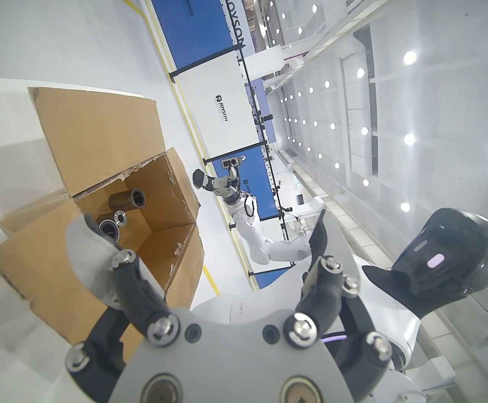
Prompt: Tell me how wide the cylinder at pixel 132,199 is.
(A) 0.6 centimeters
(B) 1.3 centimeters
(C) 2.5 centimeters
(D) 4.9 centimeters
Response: (D) 4.9 centimeters

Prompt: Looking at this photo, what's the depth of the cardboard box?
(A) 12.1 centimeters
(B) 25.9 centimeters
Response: (B) 25.9 centimeters

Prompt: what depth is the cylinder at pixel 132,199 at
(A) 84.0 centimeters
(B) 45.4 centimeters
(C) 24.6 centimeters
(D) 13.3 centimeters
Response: (B) 45.4 centimeters

